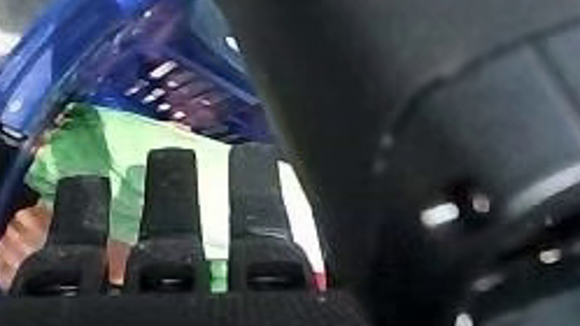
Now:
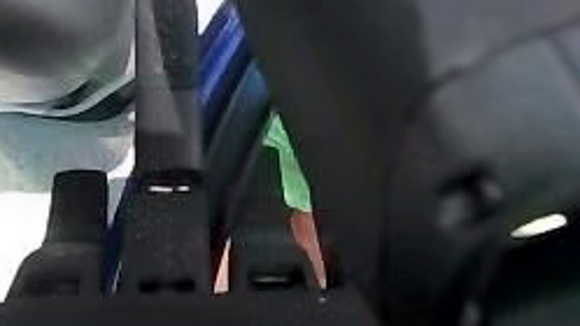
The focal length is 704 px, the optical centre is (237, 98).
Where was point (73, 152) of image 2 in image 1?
out of view
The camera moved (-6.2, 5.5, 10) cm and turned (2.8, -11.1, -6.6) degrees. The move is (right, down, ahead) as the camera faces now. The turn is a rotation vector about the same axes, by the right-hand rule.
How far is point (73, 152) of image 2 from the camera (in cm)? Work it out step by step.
Same point in image 1: out of view, so can't triangulate
Depth ≈ 52.5 cm
